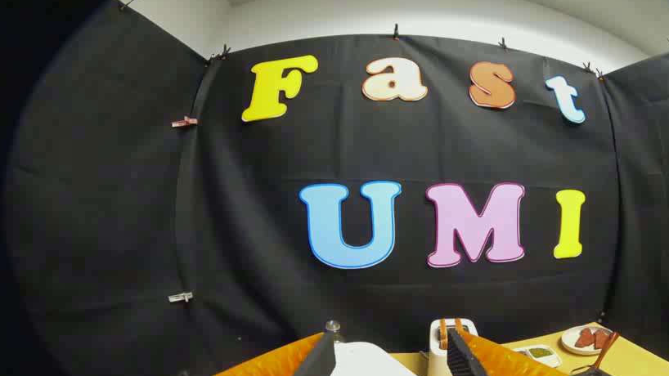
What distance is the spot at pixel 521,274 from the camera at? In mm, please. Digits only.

652

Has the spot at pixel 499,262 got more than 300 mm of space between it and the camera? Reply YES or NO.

YES

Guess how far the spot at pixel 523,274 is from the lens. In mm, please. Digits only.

649

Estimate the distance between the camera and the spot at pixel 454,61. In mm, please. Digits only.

847

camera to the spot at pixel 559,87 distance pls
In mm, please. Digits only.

726

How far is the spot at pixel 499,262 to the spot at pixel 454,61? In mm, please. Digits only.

874

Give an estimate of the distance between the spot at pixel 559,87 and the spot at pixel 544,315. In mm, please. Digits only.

1069

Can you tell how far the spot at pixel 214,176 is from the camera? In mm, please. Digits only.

915

